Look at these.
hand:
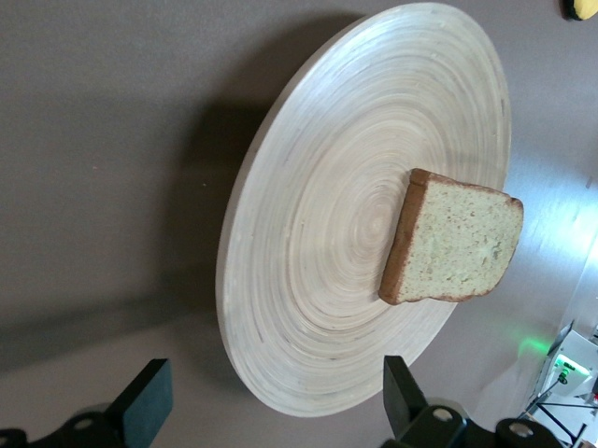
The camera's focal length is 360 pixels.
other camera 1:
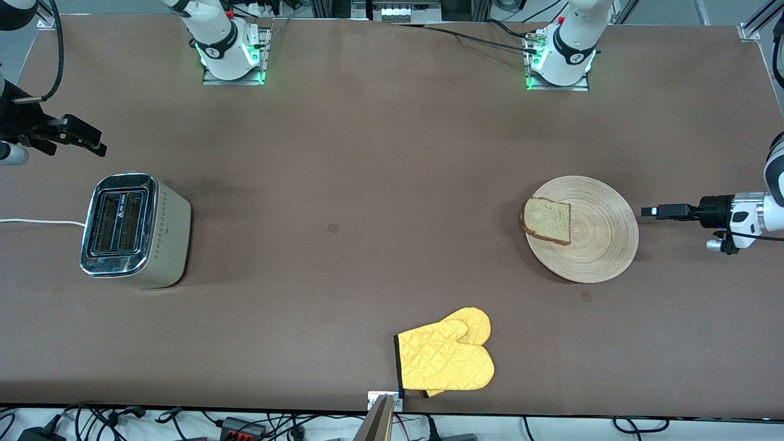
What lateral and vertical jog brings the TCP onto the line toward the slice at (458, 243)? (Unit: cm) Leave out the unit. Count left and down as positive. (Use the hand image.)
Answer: [-15.0, -3.5]
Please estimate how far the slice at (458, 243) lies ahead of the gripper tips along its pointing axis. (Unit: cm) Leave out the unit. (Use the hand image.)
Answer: 16.3
